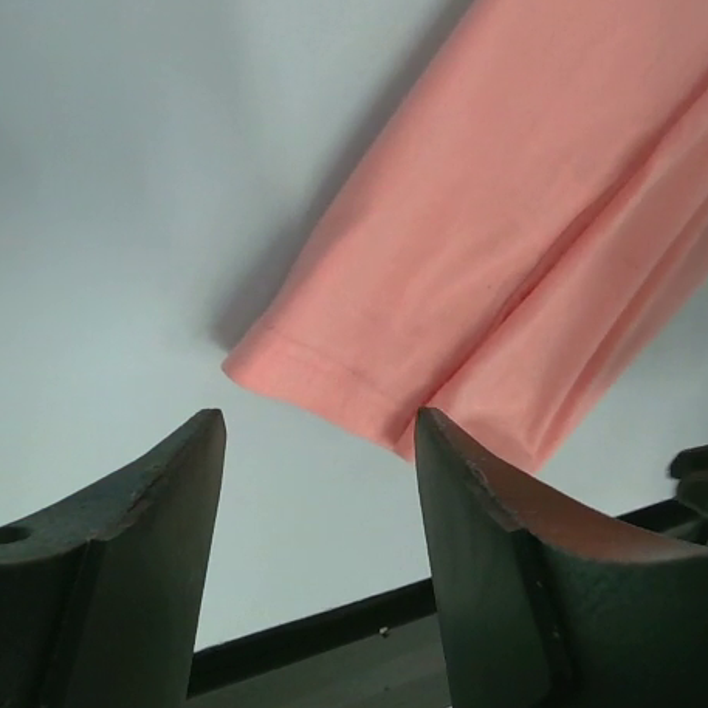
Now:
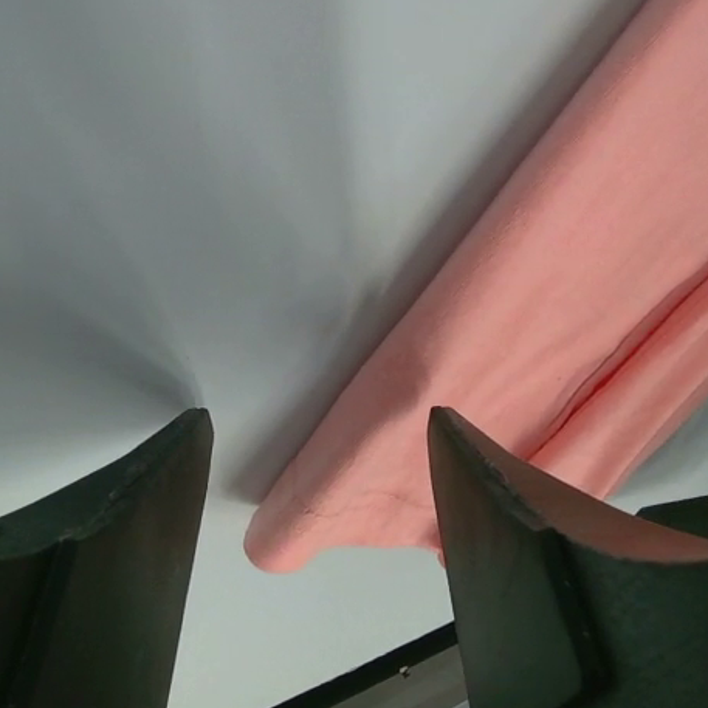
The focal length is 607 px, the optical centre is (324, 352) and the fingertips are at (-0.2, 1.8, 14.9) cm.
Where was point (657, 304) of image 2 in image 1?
[565, 225]
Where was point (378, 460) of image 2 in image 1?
[333, 323]
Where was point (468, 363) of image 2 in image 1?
[405, 248]
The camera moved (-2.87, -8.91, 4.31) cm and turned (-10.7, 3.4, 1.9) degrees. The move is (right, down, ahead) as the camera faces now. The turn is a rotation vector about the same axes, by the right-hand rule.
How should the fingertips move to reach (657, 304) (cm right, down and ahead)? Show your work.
Match in image 1: (565, 225)
Lens distortion: small
Corrected for the turn = (565, 225) rotated by (10.7, -3.4, -1.9) degrees = (531, 97)
Shift in y = 97 - 304 = -207 px
Pixels from centre = 97 - 352 = -255 px
Depth = (focal length * move down - pixels from centre * move ahead) / shift = (607 * (-8.91) - (-255) * 4.31) / (-207) = (-5408.37 - (-1099.05)) / (-207) = -4309.32 / (-207) = 20.8 cm
Right of the camera = (x - centre x) * depth / focal length = (657 - 324) * 20.8 / 607 = 11.4 cm
Down from the camera = (y - centre y) * depth / focal length = (304 - 352) * 20.8 / 607 = -1.6 cm
From the fingertips = (right, down, depth) - fingertips = (11.4, -1.6, 20.8) - (-0.2, 1.8, 14.9) = (11.6, -3.4, 5.9) cm
Between the fingers? no
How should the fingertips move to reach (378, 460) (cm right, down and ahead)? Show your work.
Match in image 1: (333, 323)
Lens distortion: small
Corrected for the turn = (333, 323) rotated by (10.7, -3.4, -1.9) degrees = (294, 207)
Shift in y = 207 - 460 = -253 px
Pixels from centre = 207 - 352 = -145 px
Depth = (focal length * move down - pixels from centre * move ahead) / shift = (607 * (-8.91) - (-145) * 4.31) / (-253) = (-5408.37 - (-624.95)) / (-253) = -4783.42 / (-253) = 18.9 cm
Right of the camera = (x - centre x) * depth / focal length = (378 - 324) * 18.9 / 607 = 1.7 cm
Down from the camera = (y - centre y) * depth / focal length = (460 - 352) * 18.9 / 607 = 3.4 cm
From the fingertips = (right, down, depth) - fingertips = (1.7, 3.4, 18.9) - (-0.2, 1.8, 14.9) = (1.9, 1.6, 4.0) cm
Between the fingers? no
